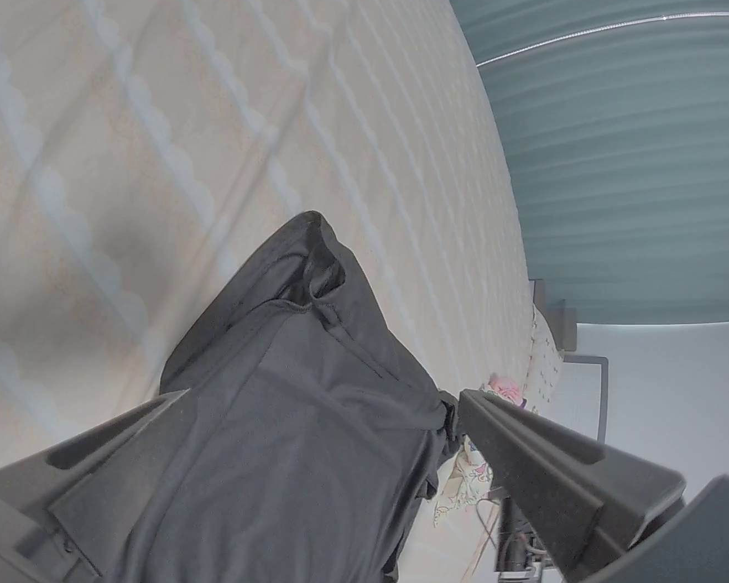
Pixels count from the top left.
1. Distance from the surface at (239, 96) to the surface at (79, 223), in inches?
Best guess: 5.9 inches.
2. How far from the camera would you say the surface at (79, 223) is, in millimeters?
About 106 millimeters.
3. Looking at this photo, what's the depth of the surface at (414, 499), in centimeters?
Looks like 41.8 centimeters.
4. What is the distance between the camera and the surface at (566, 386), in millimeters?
The depth is 1469 millimeters.
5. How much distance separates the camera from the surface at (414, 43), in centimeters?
Close to 43.4 centimeters.
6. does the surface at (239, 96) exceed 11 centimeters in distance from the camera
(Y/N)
Y
